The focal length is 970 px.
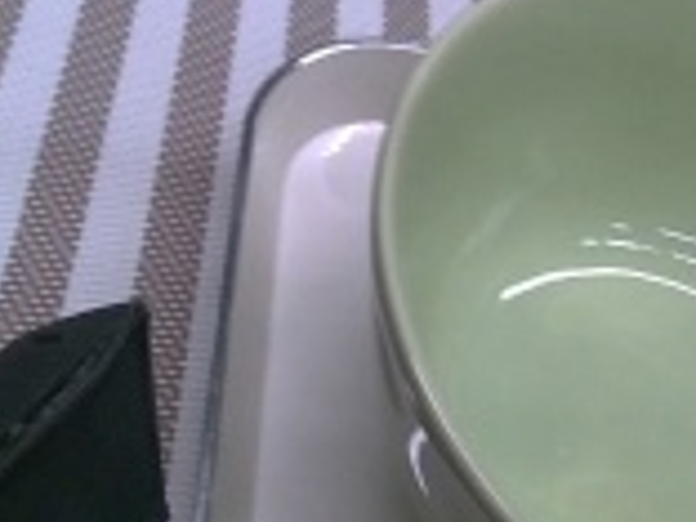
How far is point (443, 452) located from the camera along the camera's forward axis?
0.333 ft

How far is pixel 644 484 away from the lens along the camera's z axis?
17.4cm

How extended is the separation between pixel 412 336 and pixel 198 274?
0.090 meters

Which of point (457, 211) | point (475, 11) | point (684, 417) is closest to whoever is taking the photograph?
point (475, 11)

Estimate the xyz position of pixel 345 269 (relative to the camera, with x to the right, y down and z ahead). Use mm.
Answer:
(0, 2, 191)

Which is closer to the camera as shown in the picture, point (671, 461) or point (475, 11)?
point (475, 11)

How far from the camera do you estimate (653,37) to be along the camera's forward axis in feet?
0.524

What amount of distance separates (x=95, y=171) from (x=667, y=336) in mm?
118

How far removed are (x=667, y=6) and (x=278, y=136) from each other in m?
0.080

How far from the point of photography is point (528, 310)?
0.186m

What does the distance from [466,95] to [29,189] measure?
0.304ft

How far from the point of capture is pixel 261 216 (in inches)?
7.50

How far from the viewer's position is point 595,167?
0.175 metres

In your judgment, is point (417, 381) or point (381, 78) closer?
point (417, 381)

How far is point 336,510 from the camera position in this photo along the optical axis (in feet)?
0.536

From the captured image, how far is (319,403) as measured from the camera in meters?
0.174

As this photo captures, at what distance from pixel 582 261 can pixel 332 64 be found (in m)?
0.065

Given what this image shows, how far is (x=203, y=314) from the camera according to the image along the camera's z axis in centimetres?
18.3

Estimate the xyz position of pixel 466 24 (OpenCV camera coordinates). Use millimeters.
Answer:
(17, -33, 137)

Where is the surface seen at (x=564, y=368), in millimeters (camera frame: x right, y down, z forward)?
(42, 21, 183)

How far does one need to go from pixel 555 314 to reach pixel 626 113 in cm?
4.2

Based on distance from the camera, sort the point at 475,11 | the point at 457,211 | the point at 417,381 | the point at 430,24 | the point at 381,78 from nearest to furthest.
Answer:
1. the point at 417,381
2. the point at 475,11
3. the point at 457,211
4. the point at 381,78
5. the point at 430,24

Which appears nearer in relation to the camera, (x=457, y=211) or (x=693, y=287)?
(x=457, y=211)
